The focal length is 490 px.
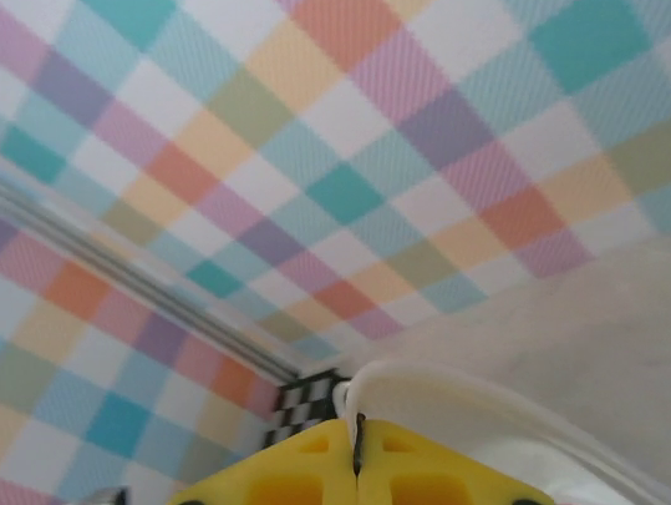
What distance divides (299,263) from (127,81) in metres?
0.371

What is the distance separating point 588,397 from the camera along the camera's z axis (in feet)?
1.891

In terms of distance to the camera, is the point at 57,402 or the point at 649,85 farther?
the point at 57,402

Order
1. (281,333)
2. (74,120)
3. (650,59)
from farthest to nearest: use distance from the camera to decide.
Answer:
(281,333) → (74,120) → (650,59)

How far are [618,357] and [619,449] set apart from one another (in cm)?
11.3

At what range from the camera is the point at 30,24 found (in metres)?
0.610

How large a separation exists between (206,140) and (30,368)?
46.2 cm

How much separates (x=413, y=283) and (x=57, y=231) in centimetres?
62.9

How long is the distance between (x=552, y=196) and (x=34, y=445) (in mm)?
827

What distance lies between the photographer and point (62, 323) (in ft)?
2.741

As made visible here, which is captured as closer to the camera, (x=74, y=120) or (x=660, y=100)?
(x=660, y=100)

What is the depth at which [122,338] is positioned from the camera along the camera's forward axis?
89.6 centimetres

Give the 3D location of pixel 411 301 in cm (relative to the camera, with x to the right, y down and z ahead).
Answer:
(13.2, 8.5, 84.8)

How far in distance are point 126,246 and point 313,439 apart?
0.901 m

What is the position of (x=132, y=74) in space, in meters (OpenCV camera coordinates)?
(-0.258, -0.226, 0.630)

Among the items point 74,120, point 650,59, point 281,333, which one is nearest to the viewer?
point 650,59

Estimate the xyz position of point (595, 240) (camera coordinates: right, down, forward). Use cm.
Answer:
(36.1, -1.7, 66.5)

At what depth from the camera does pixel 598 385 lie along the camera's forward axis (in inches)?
22.67

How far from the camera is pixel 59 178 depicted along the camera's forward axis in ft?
2.639

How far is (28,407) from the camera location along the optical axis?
751mm

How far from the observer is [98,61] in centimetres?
62.7

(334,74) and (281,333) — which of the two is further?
(281,333)

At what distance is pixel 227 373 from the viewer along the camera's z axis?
1024 mm
